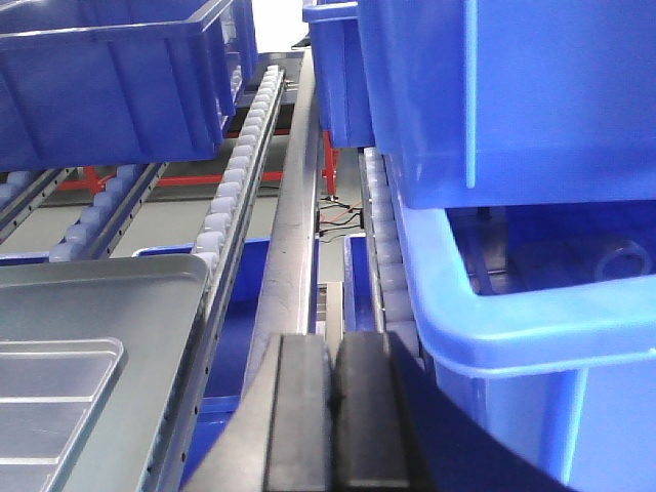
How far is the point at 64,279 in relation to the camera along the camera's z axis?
450 mm

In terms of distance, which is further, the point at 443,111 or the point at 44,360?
the point at 44,360

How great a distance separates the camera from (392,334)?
0.109 m

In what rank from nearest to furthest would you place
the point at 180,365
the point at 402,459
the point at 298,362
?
the point at 402,459, the point at 298,362, the point at 180,365

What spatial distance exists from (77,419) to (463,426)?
0.312 metres

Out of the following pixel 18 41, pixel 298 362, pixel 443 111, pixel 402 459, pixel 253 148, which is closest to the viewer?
pixel 402 459

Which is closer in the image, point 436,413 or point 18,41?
point 436,413

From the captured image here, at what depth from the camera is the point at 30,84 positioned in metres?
0.615

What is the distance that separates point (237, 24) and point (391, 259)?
2.137ft

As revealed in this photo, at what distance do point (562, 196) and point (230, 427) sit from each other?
0.172 metres

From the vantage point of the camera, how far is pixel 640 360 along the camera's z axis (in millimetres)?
146

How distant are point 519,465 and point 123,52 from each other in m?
0.636

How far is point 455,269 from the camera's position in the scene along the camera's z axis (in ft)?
0.567

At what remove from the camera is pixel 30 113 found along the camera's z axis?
2.089 feet

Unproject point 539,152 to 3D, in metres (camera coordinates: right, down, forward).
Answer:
(0.082, -0.030, 0.195)

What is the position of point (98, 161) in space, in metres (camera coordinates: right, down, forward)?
(-0.301, -0.088, 0.663)

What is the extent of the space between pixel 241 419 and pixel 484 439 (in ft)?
0.126

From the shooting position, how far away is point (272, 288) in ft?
1.277

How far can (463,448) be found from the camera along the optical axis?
2.83 inches

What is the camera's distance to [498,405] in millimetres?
172

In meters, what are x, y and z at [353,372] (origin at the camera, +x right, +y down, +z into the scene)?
(0.005, 0.027, 0.095)

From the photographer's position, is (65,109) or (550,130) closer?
(550,130)

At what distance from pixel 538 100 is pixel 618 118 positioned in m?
0.034
